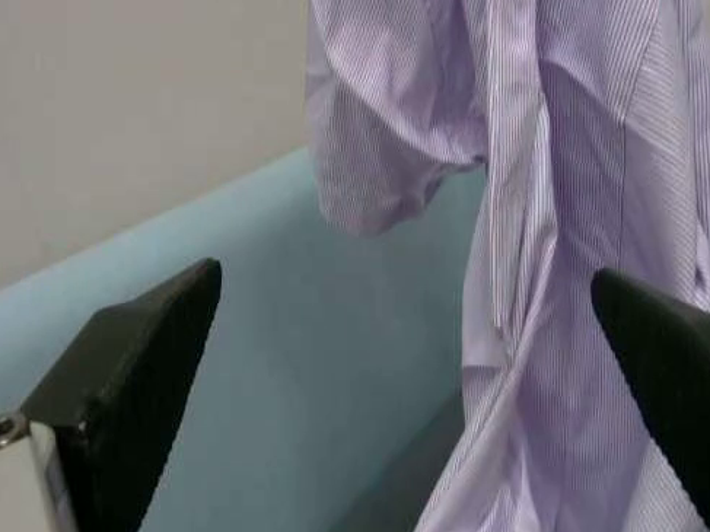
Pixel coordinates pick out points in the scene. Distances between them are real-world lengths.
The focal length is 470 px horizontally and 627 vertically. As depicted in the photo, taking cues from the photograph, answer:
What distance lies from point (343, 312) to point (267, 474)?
19.4 centimetres

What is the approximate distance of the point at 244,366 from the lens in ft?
1.949

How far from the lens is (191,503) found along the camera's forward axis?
55.9 cm

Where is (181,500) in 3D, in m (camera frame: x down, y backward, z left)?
(0.206, -0.551, 0.202)

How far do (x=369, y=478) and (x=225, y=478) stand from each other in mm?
243

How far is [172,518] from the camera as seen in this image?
0.543m

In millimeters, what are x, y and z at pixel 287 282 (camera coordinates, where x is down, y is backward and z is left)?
(16, -625, 88)

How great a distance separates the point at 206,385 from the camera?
1.844ft

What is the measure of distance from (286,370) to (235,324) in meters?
0.088

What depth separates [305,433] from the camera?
65.7 centimetres

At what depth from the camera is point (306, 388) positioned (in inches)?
25.67

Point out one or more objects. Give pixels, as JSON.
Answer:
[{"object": "shirt", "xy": [589, 223]}]

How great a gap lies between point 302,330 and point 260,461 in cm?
13.9

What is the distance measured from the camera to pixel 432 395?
0.828m

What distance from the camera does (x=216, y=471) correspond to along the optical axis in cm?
57.8
